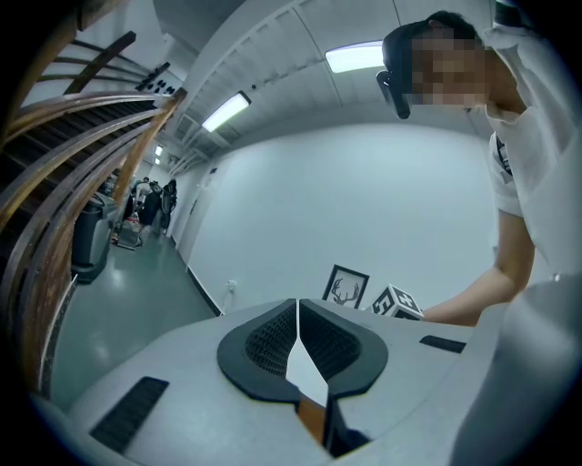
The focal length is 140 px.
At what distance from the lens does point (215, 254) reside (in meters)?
1.441

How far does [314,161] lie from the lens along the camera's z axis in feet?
3.653

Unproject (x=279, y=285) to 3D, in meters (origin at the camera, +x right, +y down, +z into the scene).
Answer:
(-0.110, 0.379, 0.940)

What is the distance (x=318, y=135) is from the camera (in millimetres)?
1191

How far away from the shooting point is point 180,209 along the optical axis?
2805 mm

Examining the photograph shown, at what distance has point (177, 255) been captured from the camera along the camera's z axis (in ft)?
6.830

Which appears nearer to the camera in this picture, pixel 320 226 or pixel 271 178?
pixel 320 226

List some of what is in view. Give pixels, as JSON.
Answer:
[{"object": "floor", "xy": [128, 301]}]

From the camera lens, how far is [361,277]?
1.572 ft

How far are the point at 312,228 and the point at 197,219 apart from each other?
2.024 metres

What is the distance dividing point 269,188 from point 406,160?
1.149 m

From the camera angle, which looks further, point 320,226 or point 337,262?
point 320,226

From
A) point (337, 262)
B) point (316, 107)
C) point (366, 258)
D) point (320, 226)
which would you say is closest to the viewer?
point (366, 258)

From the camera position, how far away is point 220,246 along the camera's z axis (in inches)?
56.21

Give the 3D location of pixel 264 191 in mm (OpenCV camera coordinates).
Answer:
(-305, -401, 1309)

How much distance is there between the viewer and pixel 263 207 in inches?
49.06

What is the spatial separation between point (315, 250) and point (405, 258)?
1.745ft

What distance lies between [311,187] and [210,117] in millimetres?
1891
